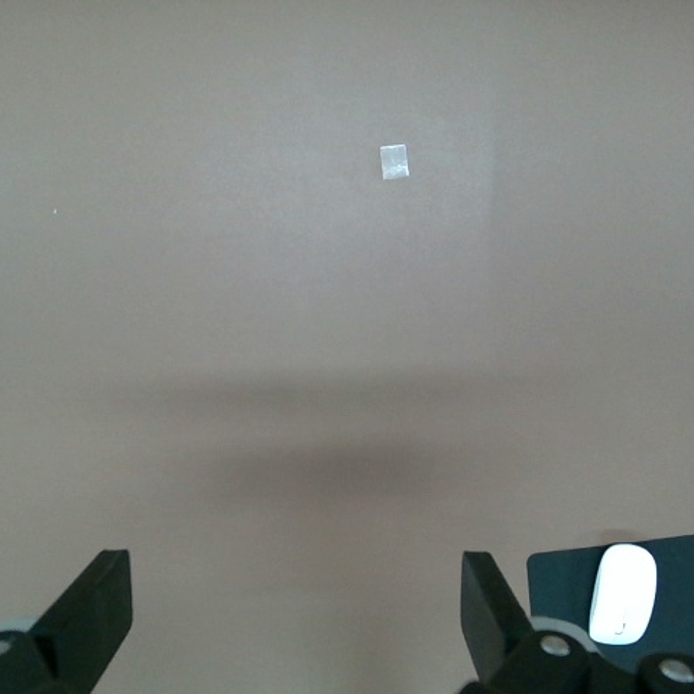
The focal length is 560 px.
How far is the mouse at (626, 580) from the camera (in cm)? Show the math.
Real size ~ 10.8 cm
Edges: (616, 644), (632, 544)
Apparent size = sqrt((632 - 616)**2 + (644 - 544)**2) = 101 px
Depth = focal length * real size / apparent size = 560 * 10.8 / 101 = 59.9 cm
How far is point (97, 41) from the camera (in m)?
0.51
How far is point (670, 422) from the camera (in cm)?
55.5
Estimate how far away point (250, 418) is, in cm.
56.4
